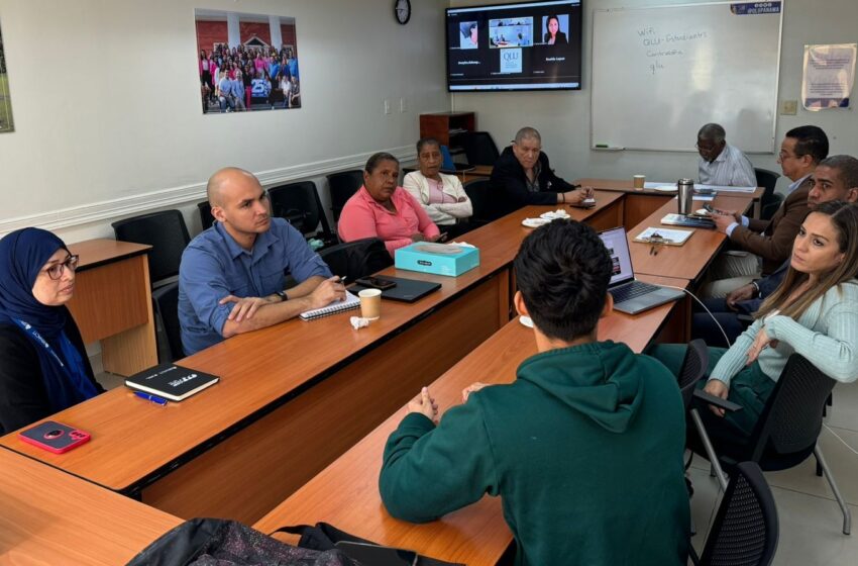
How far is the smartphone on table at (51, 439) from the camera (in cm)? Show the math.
Edges: (20, 434), (91, 439)
Physical span across the view ≈ 18.8 cm
Apparent span = √((91 - 20)² + (439 - 434)²) = 71 px
Focal length ≈ 700 px
Distance from the camera = focal length × physical span / apparent span = 700 × 18.8 / 71 = 185.4 cm
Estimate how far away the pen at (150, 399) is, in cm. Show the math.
Edges: (133, 391), (167, 403)
Physical span across the view ≈ 10.7 cm
Apparent span = √((167 - 133)² + (403 - 391)²) = 36 px
Distance from the camera = focal length × physical span / apparent span = 700 × 10.7 / 36 = 208.1 cm
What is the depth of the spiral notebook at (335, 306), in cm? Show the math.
Edges: (299, 315), (359, 299)
Physical span across the view ≈ 25.3 cm
Apparent span = √((359 - 299)² + (315 - 299)²) = 62 px
Distance from the camera = focal length × physical span / apparent span = 700 × 25.3 / 62 = 285.6 cm
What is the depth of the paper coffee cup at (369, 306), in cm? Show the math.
Edges: (369, 288), (370, 320)
Physical span across the view ≈ 12.3 cm
Apparent span = √((370 - 369)² + (320 - 288)²) = 32 px
Distance from the camera = focal length × physical span / apparent span = 700 × 12.3 / 32 = 269.1 cm
